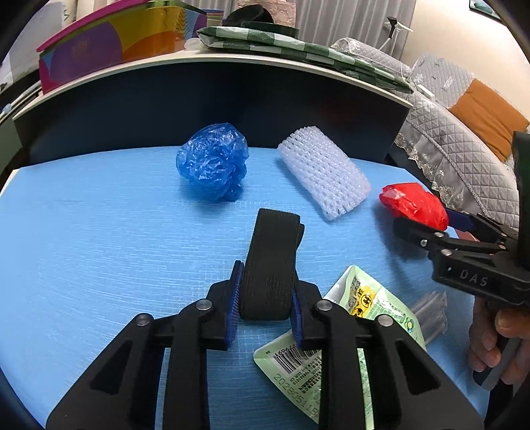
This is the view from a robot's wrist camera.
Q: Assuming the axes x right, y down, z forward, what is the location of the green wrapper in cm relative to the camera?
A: [1.8, 7.7, 8.7]
